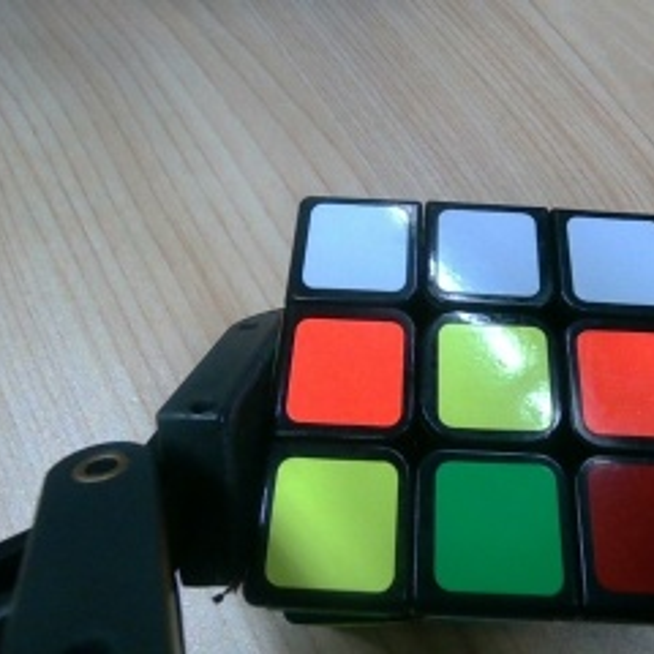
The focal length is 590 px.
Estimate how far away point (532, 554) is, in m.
0.060
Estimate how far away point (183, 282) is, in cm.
14.6
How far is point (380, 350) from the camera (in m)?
0.070
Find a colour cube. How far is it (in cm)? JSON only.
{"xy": [491, 489], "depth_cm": 6.3}
